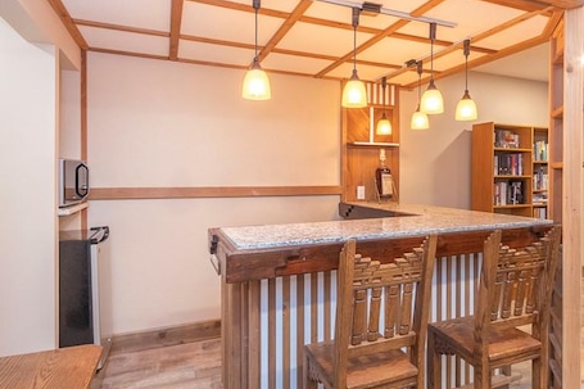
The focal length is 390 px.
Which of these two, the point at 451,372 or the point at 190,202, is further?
the point at 190,202

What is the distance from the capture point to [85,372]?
3.96 feet

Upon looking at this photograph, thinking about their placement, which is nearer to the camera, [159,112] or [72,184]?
[72,184]

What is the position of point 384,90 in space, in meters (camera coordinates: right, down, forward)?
(1.02, -1.14, 4.11)

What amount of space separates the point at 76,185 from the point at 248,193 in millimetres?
1412

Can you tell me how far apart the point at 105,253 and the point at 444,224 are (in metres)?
2.71

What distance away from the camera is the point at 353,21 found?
2.29 metres

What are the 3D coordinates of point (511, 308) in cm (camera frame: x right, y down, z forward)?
(102, 53, 172)

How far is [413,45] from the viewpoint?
286cm

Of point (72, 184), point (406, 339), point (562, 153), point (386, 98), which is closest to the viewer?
point (406, 339)

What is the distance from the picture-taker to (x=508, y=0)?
79.9 inches

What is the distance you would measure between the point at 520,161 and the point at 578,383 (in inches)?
115

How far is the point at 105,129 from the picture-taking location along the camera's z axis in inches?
131

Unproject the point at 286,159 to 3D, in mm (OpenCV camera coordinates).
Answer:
(-39, -352, 3873)

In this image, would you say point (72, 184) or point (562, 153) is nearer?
point (562, 153)

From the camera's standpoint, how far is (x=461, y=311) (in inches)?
92.1

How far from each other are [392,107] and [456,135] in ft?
3.13

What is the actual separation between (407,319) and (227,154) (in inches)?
100

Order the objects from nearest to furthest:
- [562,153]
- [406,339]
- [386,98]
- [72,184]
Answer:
[406,339] → [562,153] → [72,184] → [386,98]

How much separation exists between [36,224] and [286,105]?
7.46ft

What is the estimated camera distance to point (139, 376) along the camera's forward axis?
293 cm

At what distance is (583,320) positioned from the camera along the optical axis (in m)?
3.54

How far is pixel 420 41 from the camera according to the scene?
2767 millimetres
